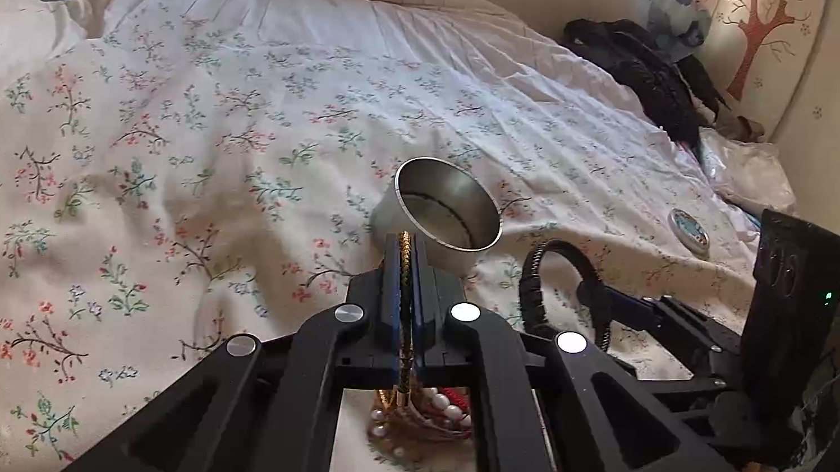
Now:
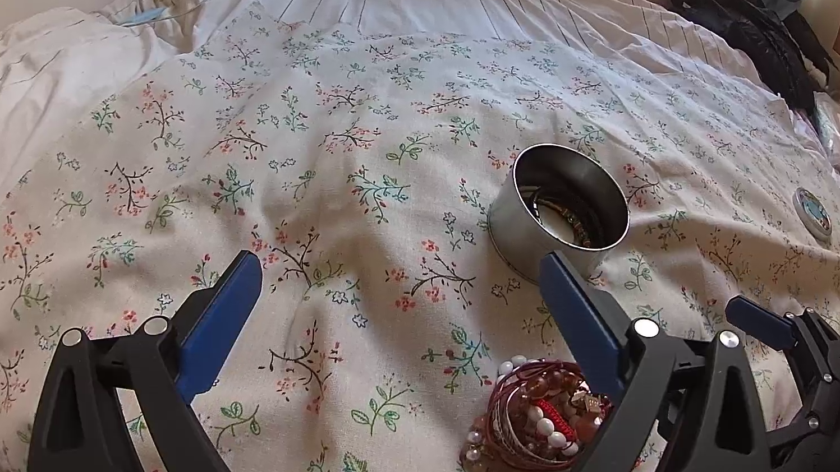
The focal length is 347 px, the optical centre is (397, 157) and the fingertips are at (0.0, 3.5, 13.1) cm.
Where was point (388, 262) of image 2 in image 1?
[284, 256]
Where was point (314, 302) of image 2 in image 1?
[218, 293]
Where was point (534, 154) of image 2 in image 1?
[415, 166]
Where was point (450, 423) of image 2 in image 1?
[354, 403]
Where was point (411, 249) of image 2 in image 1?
[304, 245]
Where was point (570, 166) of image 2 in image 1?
[448, 179]
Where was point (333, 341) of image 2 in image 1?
[238, 329]
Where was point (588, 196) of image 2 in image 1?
[464, 206]
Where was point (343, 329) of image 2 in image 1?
[247, 319]
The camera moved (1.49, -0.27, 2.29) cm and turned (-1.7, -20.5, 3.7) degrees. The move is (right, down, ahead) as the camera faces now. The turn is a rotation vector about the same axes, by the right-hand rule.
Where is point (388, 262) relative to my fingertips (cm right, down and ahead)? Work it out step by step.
Match in image 1: (284, 256)
Lens distortion: too large to triangulate
Depth ≈ 20.1 cm
Right of the camera ≈ -0.6 cm
Down from the camera ≈ 6.3 cm
Offset = (right, down, depth) - fingertips = (-0.6, 6.3, 20.1) - (0.0, 3.5, 13.1) = (-0.6, 2.8, 7.0) cm
If I closed now, would that point be between the fingertips? no
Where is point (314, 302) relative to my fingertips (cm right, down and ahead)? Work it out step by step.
Match in image 1: (218, 293)
Lens distortion: too large to triangulate
Depth ≈ 19.4 cm
Right of the camera ≈ -5.0 cm
Down from the camera ≈ 8.8 cm
Offset = (right, down, depth) - fingertips = (-5.0, 8.8, 19.4) - (0.0, 3.5, 13.1) = (-5.0, 5.3, 6.3) cm
If I closed now, would that point be between the fingertips? no
